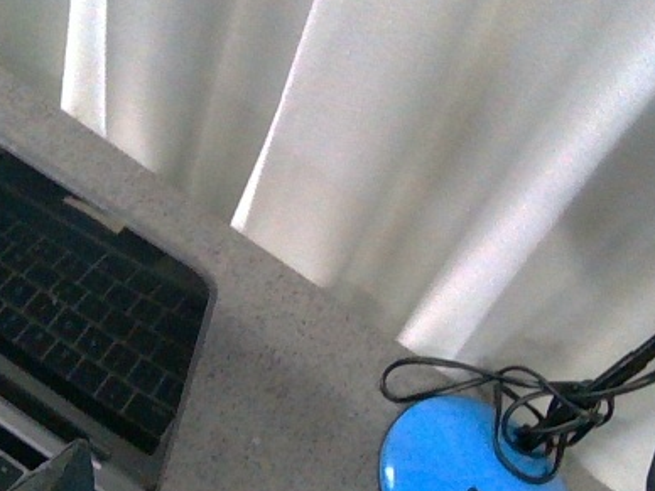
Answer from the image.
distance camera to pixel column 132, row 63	48 centimeters.
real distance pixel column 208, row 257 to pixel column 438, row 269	17 centimeters.
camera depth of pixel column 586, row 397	39 centimeters.
